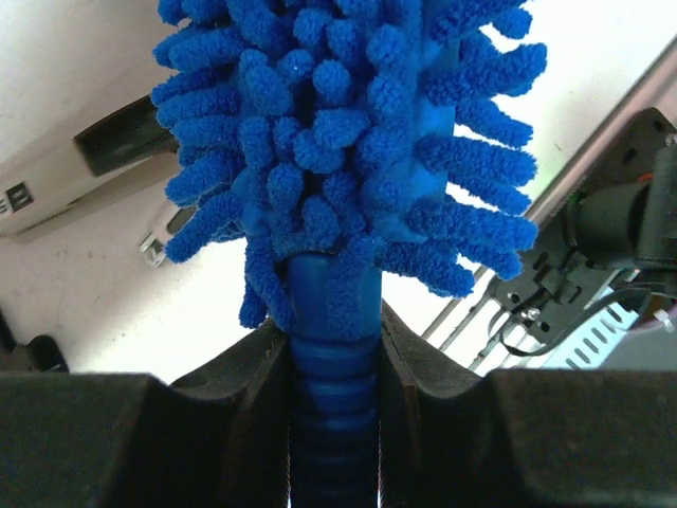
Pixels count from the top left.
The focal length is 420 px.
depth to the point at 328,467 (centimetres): 10.2
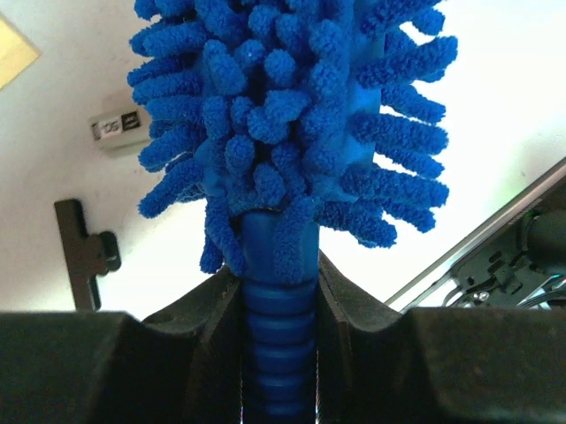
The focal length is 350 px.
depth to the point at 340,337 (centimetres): 6.6
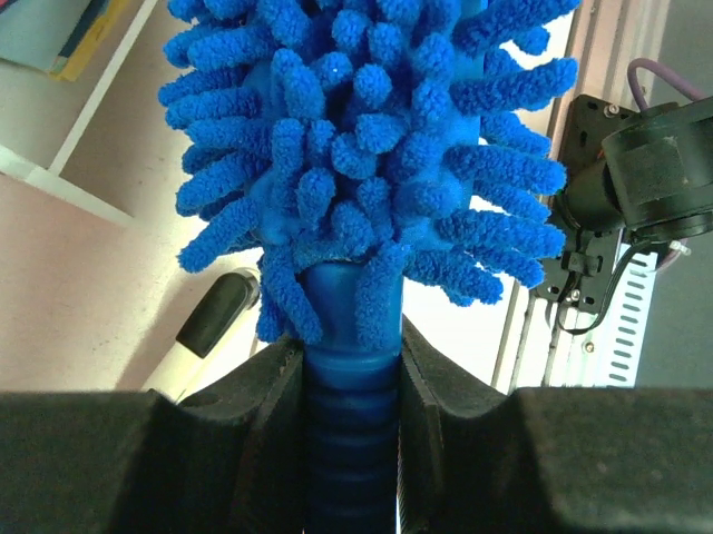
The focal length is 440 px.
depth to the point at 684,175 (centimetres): 27.0
